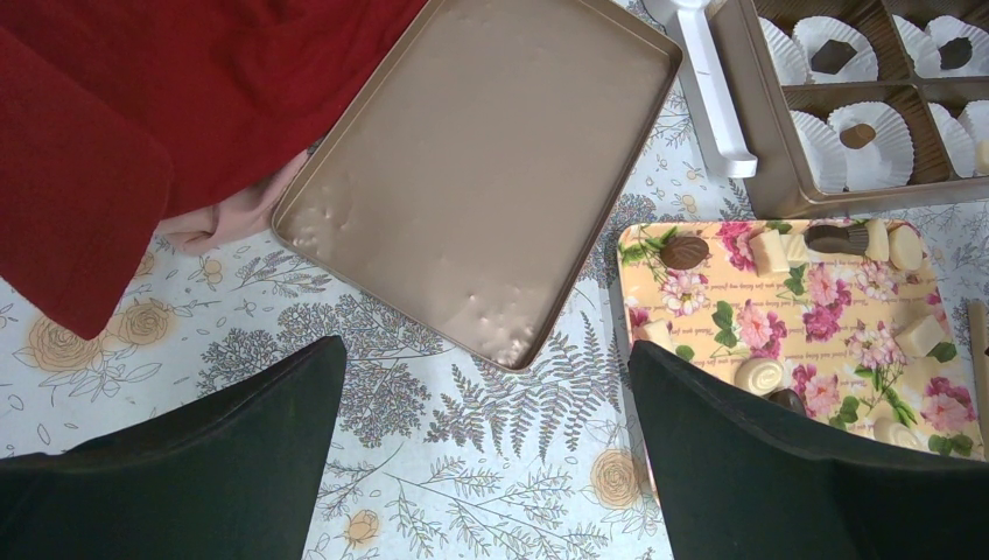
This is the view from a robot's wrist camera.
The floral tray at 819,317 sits 0.41 metres from the camera.
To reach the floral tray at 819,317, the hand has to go right.
